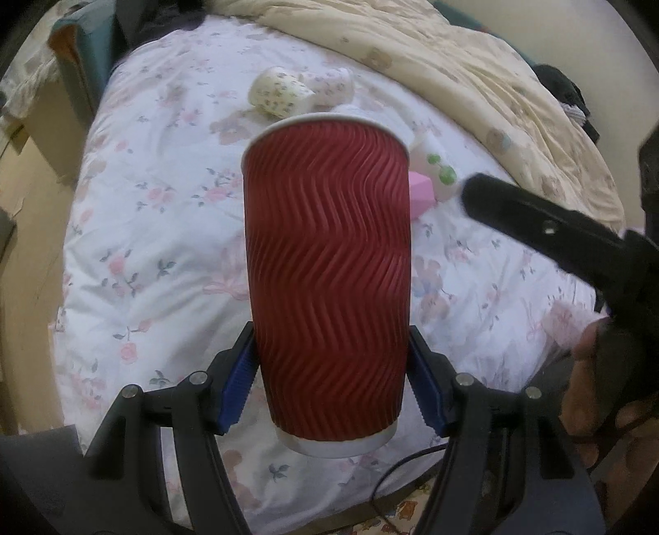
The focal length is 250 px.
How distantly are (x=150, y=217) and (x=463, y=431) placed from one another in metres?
0.28

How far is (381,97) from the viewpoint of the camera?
37.7cm

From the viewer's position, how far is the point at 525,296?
278mm

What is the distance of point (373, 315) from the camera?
8.3cm

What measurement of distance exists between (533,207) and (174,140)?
0.35m

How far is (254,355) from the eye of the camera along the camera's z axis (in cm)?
9.9

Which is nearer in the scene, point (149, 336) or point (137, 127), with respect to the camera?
point (149, 336)

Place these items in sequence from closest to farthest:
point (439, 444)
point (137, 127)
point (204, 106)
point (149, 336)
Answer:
point (149, 336), point (439, 444), point (137, 127), point (204, 106)

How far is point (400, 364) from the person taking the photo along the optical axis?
0.09 metres

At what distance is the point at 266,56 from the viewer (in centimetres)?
36.0

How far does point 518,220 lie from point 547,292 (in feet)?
1.16

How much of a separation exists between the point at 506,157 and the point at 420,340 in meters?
0.46

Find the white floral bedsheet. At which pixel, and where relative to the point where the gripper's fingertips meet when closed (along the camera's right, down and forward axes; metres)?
[164, 255], offset (-0.153, -0.043, 0.067)

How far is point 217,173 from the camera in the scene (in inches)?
9.64

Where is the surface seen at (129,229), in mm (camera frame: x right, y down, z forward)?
(-199, -35, 192)

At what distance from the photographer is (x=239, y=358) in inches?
3.38

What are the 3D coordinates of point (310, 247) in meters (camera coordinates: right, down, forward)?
(-0.006, -0.005, 0.081)

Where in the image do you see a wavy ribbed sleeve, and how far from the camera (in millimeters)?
(327, 271), 80 millimeters

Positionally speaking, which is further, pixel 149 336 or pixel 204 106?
pixel 204 106
